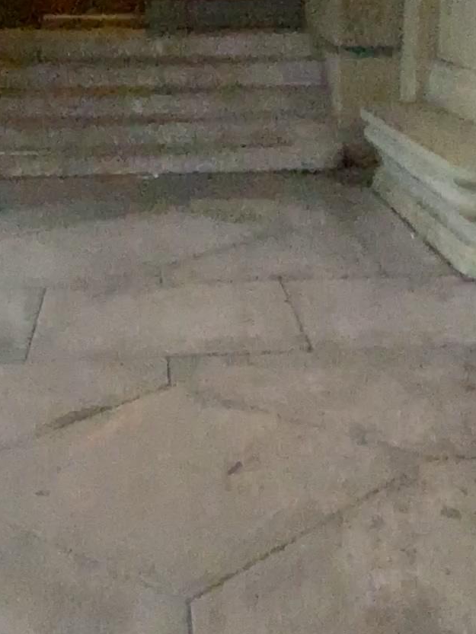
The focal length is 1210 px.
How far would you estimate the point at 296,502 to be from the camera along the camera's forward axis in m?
3.02

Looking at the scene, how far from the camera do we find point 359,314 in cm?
445

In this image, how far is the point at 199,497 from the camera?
3.06m

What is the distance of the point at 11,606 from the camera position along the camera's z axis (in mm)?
2558

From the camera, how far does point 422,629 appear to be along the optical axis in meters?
2.45

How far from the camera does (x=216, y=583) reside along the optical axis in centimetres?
264

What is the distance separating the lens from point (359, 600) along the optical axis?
2.56 m

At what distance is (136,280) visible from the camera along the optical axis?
488 cm
